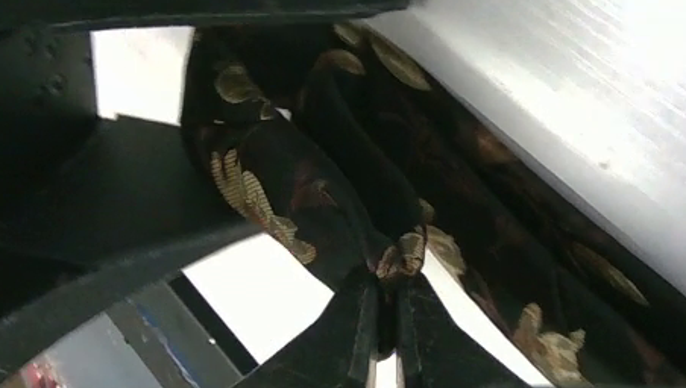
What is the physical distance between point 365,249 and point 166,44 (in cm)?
16.4

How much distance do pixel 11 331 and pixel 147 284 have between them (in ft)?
0.099

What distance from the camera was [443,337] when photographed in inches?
3.92

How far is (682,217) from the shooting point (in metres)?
0.125

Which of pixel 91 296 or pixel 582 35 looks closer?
pixel 582 35

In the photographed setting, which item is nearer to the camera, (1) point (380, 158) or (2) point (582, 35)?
(2) point (582, 35)

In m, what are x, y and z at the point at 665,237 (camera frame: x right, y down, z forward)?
(0.066, 0.009, 0.129)

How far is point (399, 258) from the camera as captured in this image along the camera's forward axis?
132 millimetres

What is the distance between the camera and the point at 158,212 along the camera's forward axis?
15.7 centimetres

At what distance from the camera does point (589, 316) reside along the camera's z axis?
0.450 ft

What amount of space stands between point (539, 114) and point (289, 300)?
0.159 m

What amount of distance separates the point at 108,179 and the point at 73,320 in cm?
3.6

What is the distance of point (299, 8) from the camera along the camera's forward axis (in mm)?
135

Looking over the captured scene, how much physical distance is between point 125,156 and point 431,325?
105 millimetres

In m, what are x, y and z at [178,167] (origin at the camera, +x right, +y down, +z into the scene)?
(-0.041, -0.007, 0.172)

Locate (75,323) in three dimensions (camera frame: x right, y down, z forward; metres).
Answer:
(-0.060, 0.029, 0.153)

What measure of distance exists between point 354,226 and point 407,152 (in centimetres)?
3.4

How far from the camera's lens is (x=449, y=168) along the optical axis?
15.6 centimetres

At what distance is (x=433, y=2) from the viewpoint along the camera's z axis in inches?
5.97

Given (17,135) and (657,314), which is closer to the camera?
(657,314)

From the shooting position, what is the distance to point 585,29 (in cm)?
12.5
